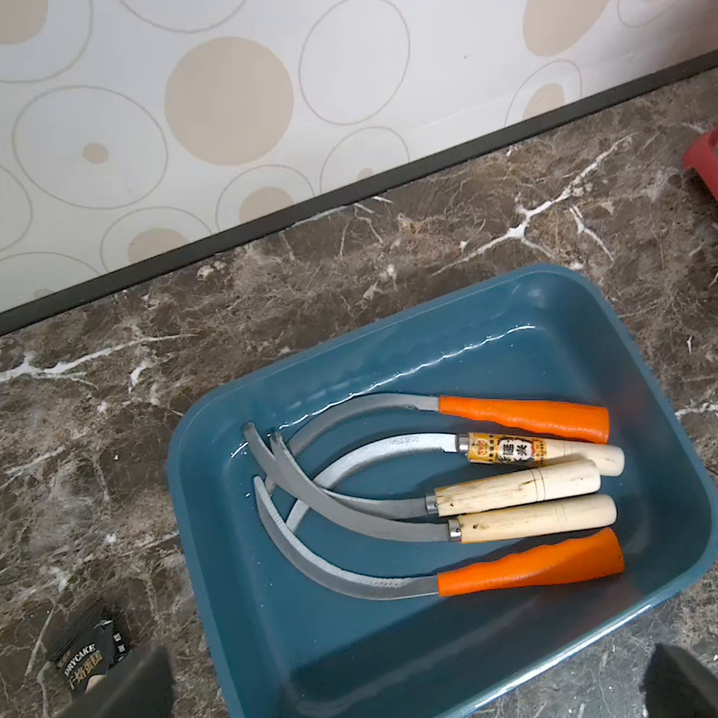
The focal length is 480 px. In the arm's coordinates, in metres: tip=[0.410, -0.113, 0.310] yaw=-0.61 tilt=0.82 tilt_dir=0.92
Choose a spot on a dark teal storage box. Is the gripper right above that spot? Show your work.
Dark teal storage box: at (346, 677)
Going straight down, the gripper lands at: (395, 608)
Offset right in the image ≈ -0.036 m
Offset up in the image ≈ -0.043 m
Image right, in the arm's axes = (cos(yaw), sin(yaw)) = (cos(-0.61), sin(-0.61)) = (0.820, -0.573)
Image up, in the arm's axes = (-sin(yaw), cos(yaw)) = (0.573, 0.820)
Move = offset right × image right + offset up × image up = -0.036 × (0.820, -0.573) + (-0.043) × (0.573, 0.820) = (-0.054, -0.015) m
Target = tip + move = (0.410, -0.113) + (-0.054, -0.015) = (0.356, -0.128) m
Distance to move = √((-0.054)² + (-0.015)²) = 0.056 m
Lined up (within 0.02 m)? 0.056 ≥ 0.02, so no
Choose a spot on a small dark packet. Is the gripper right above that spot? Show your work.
Small dark packet: at (92, 647)
Going straight down, the gripper lands at: (395, 608)
Offset right in the image ≈ -0.213 m
Offset up in the image ≈ -0.022 m
Image right, in the arm's axes = (cos(yaw), sin(yaw)) = (cos(-0.61), sin(-0.61)) = (0.820, -0.573)
Image up, in the arm's axes = (-sin(yaw), cos(yaw)) = (0.573, 0.820)
Move = offset right × image right + offset up × image up = -0.213 × (0.820, -0.573) + (-0.022) × (0.573, 0.820) = (-0.187, 0.104) m
Target = tip + move = (0.410, -0.113) + (-0.187, 0.104) = (0.223, -0.009) m
Distance to move = √((-0.187)² + 0.104²) = 0.214 m
Lined up (within 0.02 m)? 0.214 ≥ 0.02, so no
